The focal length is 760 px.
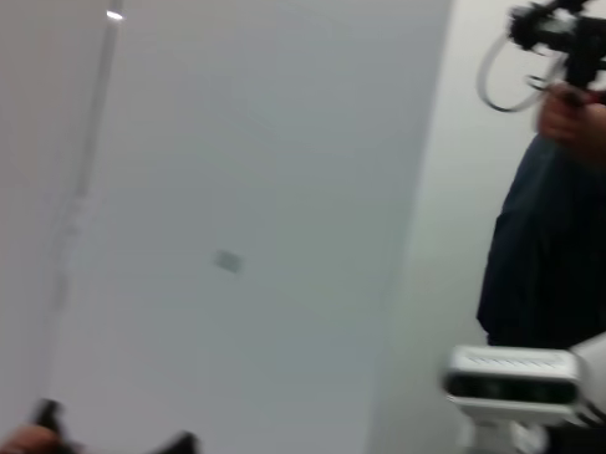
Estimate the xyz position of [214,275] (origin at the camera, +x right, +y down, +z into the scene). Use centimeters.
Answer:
(-10.2, 5.6, 87.4)

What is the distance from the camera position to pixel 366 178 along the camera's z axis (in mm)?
853

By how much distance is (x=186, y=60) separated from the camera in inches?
34.83

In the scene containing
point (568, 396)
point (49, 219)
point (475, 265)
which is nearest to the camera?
point (568, 396)

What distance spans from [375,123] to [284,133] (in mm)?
103

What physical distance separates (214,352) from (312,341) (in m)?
0.12

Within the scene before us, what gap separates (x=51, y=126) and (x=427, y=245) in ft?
3.61

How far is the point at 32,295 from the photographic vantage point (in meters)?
0.84

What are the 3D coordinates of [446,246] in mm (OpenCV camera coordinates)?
(326, 46, 1747)

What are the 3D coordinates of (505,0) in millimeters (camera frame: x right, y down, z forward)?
(457, -512, 1771)

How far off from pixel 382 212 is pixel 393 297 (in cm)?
9.7

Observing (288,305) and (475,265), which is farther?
(475,265)

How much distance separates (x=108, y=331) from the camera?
0.89m

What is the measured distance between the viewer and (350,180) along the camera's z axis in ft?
2.81

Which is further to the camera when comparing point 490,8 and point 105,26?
point 490,8

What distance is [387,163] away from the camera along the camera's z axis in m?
0.85

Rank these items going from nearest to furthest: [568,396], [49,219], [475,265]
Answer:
[568,396], [49,219], [475,265]

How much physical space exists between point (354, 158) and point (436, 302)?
96.5cm

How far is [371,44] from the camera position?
2.807 ft

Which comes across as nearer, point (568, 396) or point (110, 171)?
point (568, 396)

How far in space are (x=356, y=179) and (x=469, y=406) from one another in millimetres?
398

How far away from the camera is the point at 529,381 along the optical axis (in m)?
0.48

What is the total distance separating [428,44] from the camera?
2.780ft
